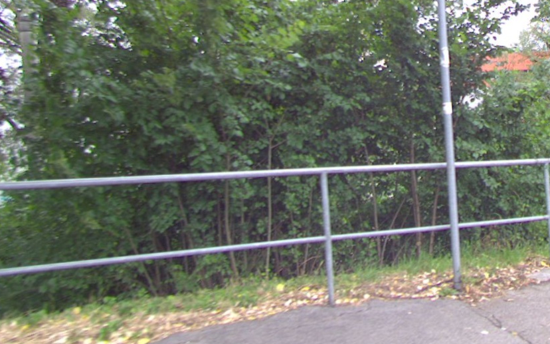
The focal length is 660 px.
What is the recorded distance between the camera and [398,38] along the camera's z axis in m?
6.33

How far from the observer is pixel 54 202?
554 cm

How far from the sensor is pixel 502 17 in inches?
242

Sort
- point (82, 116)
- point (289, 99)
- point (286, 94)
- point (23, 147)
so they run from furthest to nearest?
point (289, 99)
point (286, 94)
point (82, 116)
point (23, 147)

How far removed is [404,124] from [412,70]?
0.57 meters

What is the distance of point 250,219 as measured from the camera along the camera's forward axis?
7739 mm

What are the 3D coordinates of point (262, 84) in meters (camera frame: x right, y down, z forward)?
(-0.11, -0.77, 6.08)

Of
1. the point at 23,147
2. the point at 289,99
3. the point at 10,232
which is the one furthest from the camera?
the point at 10,232

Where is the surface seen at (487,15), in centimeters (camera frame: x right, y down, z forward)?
(208, -147, 617)

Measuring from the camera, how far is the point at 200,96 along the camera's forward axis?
19.0ft

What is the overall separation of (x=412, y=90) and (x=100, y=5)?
10.7 feet

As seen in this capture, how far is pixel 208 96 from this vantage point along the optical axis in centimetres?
561

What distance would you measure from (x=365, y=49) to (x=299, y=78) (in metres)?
0.85

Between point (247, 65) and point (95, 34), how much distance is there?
2.01 metres

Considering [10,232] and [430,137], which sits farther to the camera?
[10,232]

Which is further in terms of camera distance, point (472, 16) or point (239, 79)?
point (472, 16)

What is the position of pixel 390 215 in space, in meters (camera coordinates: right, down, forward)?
(1.50, 0.55, 8.48)

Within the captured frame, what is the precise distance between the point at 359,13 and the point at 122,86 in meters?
2.27

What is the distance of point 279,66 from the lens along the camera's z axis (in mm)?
6671

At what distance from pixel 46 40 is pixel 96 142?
4.05 ft

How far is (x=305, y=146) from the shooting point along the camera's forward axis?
714 centimetres

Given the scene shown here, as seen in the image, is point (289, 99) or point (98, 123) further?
point (289, 99)

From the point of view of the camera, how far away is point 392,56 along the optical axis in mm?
6274
